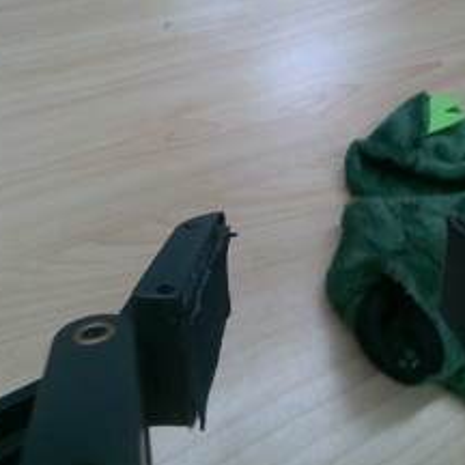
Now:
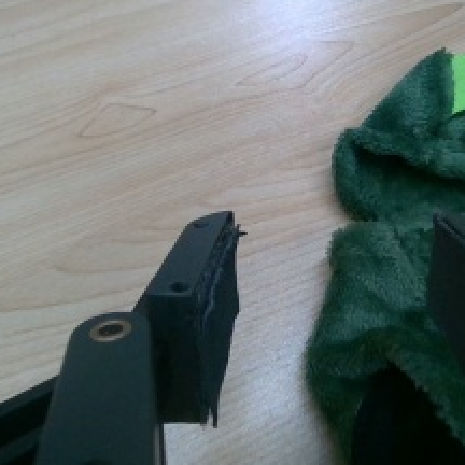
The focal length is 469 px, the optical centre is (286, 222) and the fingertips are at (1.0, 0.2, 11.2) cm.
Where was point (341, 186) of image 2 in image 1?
[350, 177]
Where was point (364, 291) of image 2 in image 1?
[365, 238]
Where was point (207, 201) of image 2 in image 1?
[257, 185]
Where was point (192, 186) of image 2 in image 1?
[247, 175]
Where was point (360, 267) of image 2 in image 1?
[362, 223]
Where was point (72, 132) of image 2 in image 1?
[162, 136]
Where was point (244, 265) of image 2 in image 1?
[280, 228]
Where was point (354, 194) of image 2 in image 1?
[359, 183]
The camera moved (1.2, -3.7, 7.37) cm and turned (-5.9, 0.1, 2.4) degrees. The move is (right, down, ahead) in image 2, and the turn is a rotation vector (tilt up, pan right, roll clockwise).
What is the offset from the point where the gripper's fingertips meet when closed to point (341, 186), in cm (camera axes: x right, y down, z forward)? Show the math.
In image 1: (350, 177)
Lens distortion: small
Corrected for the turn = (350, 177) rotated by (5.9, -0.1, -2.4) degrees = (347, 125)
Disparity in y = 125 - 186 = -61 px
Pixels from centre = 125 - 222 = -97 px
Depth = (focal length · move down - pixels from centre · move ahead) / disparity = (469 · (-3.7) - (-97) · 7.37) / (-61) = (-1735.3 - (-714.89)) / (-61) = -1020.41 / (-61) = 16.7 cm
Right of the camera = (x - centre x) · depth / focal length = (341 - 286) · 16.7 / 469 = 2.0 cm
Down from the camera = (y - centre y) · depth / focal length = (186 - 222) · 16.7 / 469 = -1.3 cm
Offset = (right, down, depth) - fingertips = (2.0, -1.3, 16.7) - (1.0, 0.2, 11.2) = (1.0, -1.5, 5.5) cm
Is that point where the fingertips would close? no
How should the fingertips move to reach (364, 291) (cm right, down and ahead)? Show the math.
In image 1: (365, 238)
Lens distortion: small
Corrected for the turn = (365, 238) rotated by (5.9, -0.1, -2.4) degrees = (364, 186)
Disparity in y = 186 - 291 = -105 px
Pixels from centre = 186 - 222 = -36 px
Depth = (focal length · move down - pixels from centre · move ahead) / disparity = (469 · (-3.7) - (-36) · 7.37) / (-105) = (-1735.3 - (-265.32)) / (-105) = -1469.98 / (-105) = 14.0 cm
Right of the camera = (x - centre x) · depth / focal length = (364 - 286) · 14.0 / 469 = 2.3 cm
Down from the camera = (y - centre y) · depth / focal length = (291 - 222) · 14.0 / 469 = 2.1 cm
Offset = (right, down, depth) - fingertips = (2.3, 2.1, 14.0) - (1.0, 0.2, 11.2) = (1.3, 1.9, 2.8) cm
Is that point where the fingertips would close? no
